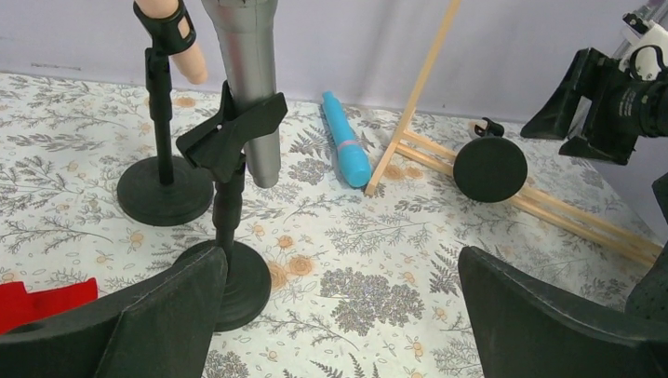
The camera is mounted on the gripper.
> Give the depth of the spot at pixel x=611, y=282 relative to the camera. In centimetres, please. Answer in JSON.
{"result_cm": 59.8}
> In this picture, how far from the camera is the spot at pixel x=513, y=262? In centimetres, please. Answer in JSON.
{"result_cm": 57.8}
> is the camera less than 10 centimeters away from the spot at pixel x=232, y=90
Answer in JSON.
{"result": false}
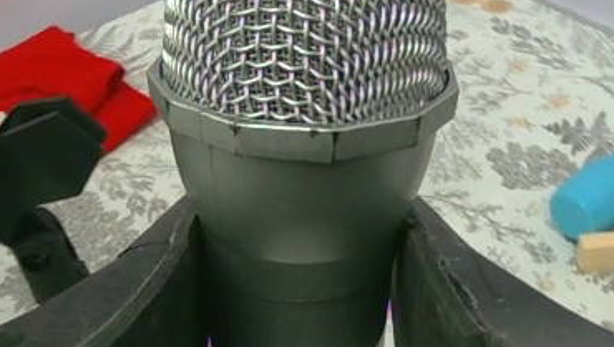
> Give the depth of the spot at pixel x=324, y=140 relative to the camera. In centimetres, please. Answer in JSON.
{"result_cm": 9.8}
> In this picture, how far from the camera is the spot at pixel x=347, y=15? In centimetres, please. Answer in JSON.
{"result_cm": 9.6}
> is the camera less than 20 centimeters away from the spot at pixel x=380, y=191
Answer in JSON.
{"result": true}
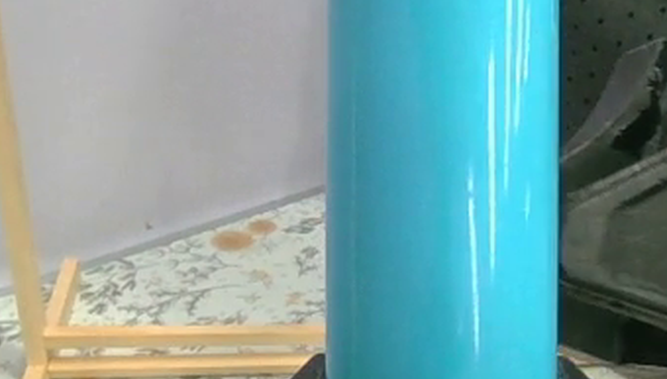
> Give the depth of the spot at pixel x=244, y=256 relative to the camera. In centimetres, please. Answer in JSON.
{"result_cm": 84.0}
> In this picture, how far from the camera is the spot at pixel x=363, y=289? In centimetres, please. Answer in JSON.
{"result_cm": 10.9}
> is the camera less than 30 centimeters away from the spot at pixel x=246, y=342
Answer in JSON.
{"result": false}
